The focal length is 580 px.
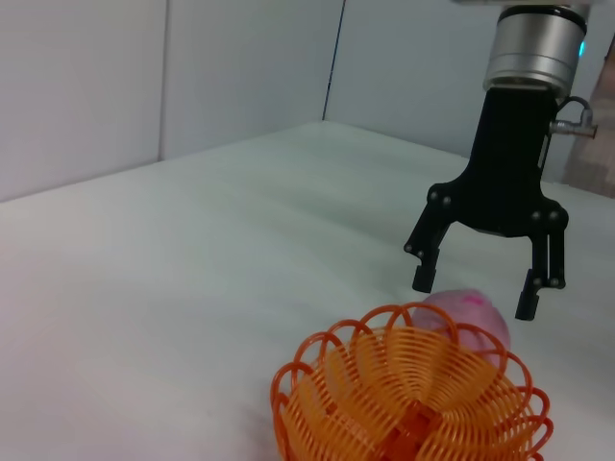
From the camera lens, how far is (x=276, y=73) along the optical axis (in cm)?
78.7

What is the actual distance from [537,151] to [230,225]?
269mm

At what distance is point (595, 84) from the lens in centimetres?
78.0

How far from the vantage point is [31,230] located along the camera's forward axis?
18.31 inches

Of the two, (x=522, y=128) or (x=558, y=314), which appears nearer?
(x=522, y=128)

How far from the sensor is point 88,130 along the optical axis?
55.5cm

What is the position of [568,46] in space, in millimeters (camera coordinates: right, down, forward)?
(163, -114, 361)

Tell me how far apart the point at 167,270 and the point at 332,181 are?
29.1 cm

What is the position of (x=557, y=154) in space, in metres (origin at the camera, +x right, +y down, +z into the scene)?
(0.361, -0.112, 0.830)

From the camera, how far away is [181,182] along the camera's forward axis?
1.984 feet

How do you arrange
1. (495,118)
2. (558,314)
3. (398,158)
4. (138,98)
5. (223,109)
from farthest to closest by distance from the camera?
(398,158) → (223,109) → (138,98) → (558,314) → (495,118)

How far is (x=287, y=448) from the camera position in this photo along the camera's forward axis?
25.0 cm

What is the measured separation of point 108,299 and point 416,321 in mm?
203

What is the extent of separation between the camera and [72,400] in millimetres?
304

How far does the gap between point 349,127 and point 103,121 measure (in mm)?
464

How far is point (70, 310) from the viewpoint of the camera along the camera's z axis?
0.375 meters

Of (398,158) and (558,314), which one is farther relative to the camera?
(398,158)

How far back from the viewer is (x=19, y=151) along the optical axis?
0.501 metres

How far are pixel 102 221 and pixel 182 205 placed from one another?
81 millimetres

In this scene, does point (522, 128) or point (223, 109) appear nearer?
point (522, 128)

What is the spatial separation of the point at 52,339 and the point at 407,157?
1.953ft

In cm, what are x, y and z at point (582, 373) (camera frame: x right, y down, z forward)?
(19.0, 9.5, 39.9)

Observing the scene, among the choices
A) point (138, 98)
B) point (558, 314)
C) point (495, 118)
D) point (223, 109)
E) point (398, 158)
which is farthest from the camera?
point (398, 158)
